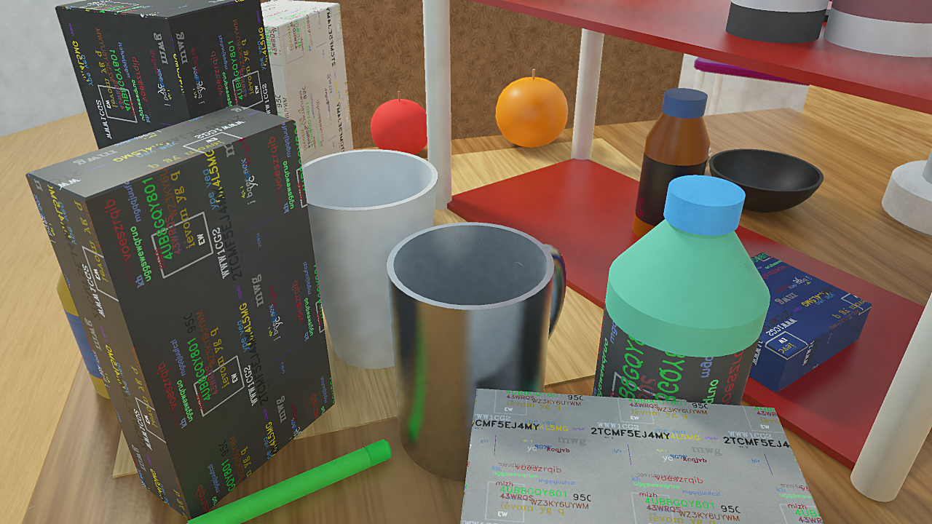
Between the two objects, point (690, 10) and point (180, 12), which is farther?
point (690, 10)

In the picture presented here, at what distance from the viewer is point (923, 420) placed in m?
0.285

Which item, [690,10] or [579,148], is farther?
[579,148]

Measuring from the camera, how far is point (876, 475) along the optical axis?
12.13 inches

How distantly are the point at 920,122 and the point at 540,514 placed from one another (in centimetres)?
68.0

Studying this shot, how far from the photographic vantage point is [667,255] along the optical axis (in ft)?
0.890

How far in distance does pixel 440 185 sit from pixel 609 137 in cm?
25.7

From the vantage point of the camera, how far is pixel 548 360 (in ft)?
1.319

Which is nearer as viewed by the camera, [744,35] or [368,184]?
[744,35]

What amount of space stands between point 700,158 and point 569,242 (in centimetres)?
11.4

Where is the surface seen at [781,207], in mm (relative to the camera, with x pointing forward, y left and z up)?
(554, -266, 46)

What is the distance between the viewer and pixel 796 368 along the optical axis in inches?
14.54

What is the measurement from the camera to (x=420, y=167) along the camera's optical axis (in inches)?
15.04

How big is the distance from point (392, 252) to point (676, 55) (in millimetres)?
882

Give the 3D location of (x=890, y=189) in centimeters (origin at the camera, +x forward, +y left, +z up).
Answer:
(56.4, -36.4, 6.2)

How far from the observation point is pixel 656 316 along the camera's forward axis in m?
0.269

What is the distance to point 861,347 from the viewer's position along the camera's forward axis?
40.4 cm
